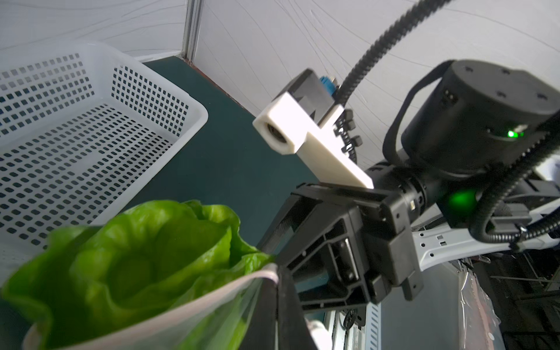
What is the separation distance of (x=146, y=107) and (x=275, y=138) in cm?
43.6

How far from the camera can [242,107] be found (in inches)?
25.38

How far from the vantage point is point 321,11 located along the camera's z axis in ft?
1.619

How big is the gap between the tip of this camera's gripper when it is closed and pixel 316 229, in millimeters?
48

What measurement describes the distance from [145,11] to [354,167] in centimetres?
65.5

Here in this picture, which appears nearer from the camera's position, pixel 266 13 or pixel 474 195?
pixel 474 195

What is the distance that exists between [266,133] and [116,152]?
1.310 ft

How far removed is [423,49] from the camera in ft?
1.498

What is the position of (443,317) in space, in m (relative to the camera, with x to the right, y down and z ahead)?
(0.464, 0.388, 0.547)

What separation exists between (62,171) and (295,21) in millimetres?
587

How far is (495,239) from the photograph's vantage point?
0.536 feet

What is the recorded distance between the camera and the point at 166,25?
58.0cm

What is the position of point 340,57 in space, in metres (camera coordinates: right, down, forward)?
(0.172, -0.281, 0.529)

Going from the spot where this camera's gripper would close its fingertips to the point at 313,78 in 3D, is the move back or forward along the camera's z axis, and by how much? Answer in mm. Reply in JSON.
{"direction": "forward", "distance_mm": 25}

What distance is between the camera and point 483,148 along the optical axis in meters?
0.125

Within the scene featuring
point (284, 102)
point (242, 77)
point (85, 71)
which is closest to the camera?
point (284, 102)

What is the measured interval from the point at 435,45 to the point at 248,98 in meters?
0.536

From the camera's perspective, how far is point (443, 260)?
0.338 m

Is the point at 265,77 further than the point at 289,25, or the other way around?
the point at 265,77

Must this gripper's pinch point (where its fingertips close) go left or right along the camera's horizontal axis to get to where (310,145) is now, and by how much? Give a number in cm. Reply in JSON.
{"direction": "right", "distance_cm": 2.1}

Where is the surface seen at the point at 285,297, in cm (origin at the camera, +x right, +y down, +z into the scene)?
(0.3, 4.5, 7.4)

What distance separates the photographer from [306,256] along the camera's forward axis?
0.130 meters

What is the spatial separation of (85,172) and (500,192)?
1.728 ft

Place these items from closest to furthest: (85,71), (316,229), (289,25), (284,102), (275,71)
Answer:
(284,102) < (316,229) < (85,71) < (289,25) < (275,71)

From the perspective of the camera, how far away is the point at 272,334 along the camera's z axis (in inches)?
2.40

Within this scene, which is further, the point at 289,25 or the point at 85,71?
the point at 289,25

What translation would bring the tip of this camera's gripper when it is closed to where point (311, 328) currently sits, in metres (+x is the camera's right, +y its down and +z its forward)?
(0.020, 0.035, 0.017)
